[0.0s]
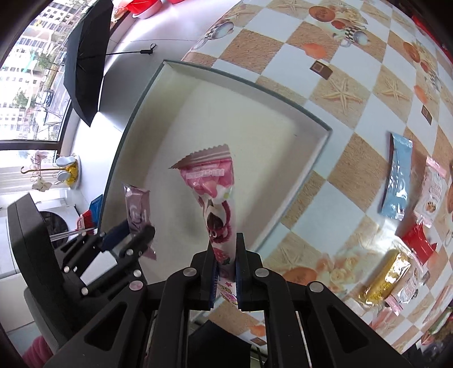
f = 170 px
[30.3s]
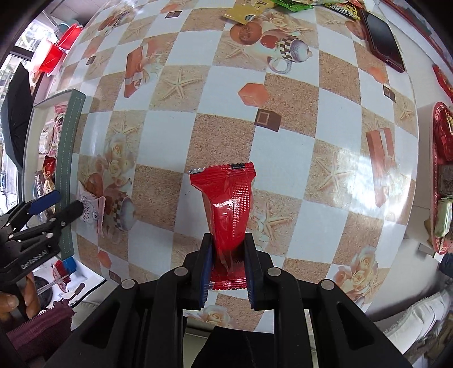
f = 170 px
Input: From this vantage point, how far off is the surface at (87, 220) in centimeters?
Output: The estimated depth of the surface at (87, 220) from the camera is 21.3 cm.
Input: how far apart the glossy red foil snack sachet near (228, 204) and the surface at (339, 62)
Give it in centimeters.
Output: The 3D distance between the glossy red foil snack sachet near (228, 204) and the surface at (339, 62) comes to 26.4 cm.
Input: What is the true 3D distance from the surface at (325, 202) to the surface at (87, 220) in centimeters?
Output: Measured point to point, the surface at (325, 202) and the surface at (87, 220) are 34.4 cm apart.
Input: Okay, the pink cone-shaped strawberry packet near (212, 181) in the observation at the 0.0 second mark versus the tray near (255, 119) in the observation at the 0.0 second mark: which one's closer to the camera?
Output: Between the pink cone-shaped strawberry packet near (212, 181) in the observation at the 0.0 second mark and the tray near (255, 119) in the observation at the 0.0 second mark, the lens is nearest to the pink cone-shaped strawberry packet.
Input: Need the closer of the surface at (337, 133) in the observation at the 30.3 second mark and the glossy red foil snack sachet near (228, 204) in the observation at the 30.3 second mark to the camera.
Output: When the surface at (337, 133) in the observation at the 30.3 second mark and the glossy red foil snack sachet near (228, 204) in the observation at the 30.3 second mark are compared by distance to the camera, the closer is the glossy red foil snack sachet near (228, 204) in the observation at the 30.3 second mark.
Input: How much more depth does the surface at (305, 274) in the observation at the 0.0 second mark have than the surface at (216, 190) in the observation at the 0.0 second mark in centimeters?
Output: Taking the surface at (216, 190) in the observation at the 0.0 second mark as the reference, the surface at (305, 274) in the observation at the 0.0 second mark is farther away by 11.7 cm.
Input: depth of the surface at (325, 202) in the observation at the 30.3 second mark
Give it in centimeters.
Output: The surface at (325, 202) in the observation at the 30.3 second mark is at a depth of 18.2 cm.
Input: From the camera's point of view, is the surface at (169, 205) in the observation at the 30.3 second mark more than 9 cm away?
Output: yes
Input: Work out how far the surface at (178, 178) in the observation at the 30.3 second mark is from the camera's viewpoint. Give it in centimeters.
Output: The camera sees the surface at (178, 178) in the observation at the 30.3 second mark at a depth of 19.9 cm.
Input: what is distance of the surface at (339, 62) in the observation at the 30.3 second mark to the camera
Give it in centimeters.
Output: From the lens, the surface at (339, 62) in the observation at the 30.3 second mark is about 15.9 cm away.
